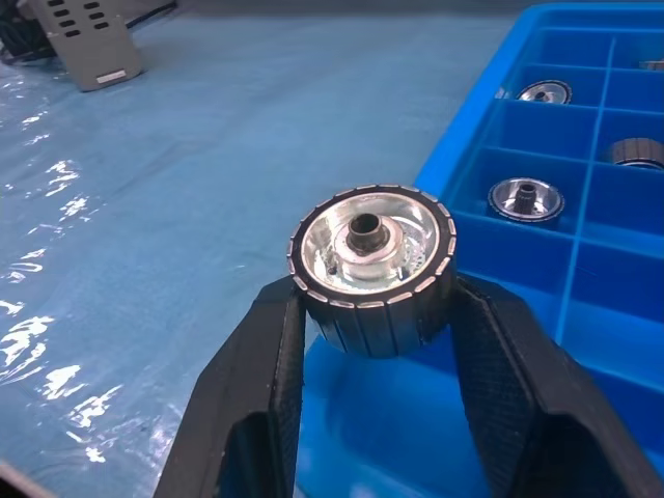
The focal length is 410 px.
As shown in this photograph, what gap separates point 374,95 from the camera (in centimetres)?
38.1

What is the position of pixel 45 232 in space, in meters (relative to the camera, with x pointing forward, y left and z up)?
(0.307, 0.222, 0.014)

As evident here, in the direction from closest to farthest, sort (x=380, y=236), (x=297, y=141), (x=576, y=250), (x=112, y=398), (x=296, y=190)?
(x=380, y=236) < (x=576, y=250) < (x=112, y=398) < (x=296, y=190) < (x=297, y=141)

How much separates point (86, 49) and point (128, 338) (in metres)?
0.413

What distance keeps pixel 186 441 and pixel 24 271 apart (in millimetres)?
289

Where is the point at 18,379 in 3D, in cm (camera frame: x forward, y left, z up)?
(20.8, 16.4, -6.6)

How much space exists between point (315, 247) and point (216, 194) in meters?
0.224

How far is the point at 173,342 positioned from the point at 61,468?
6.8 centimetres

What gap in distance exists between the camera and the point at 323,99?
1.291ft

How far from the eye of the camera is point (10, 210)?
1.116ft

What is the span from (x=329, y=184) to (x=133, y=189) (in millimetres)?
167

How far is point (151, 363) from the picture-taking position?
20.2cm

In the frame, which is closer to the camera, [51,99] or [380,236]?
[380,236]

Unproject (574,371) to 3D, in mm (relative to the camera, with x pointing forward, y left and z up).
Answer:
(63, -37, -19)

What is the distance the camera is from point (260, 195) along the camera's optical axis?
0.294 metres

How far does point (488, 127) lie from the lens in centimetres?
21.8

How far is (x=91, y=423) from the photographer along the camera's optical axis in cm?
18.2

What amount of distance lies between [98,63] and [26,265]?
0.312 meters

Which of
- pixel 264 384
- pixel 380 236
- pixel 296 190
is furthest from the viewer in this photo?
pixel 296 190

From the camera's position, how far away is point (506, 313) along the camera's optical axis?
77 millimetres

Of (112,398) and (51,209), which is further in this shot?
(51,209)

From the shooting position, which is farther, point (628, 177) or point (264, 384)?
point (628, 177)

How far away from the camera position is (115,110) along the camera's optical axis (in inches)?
17.89
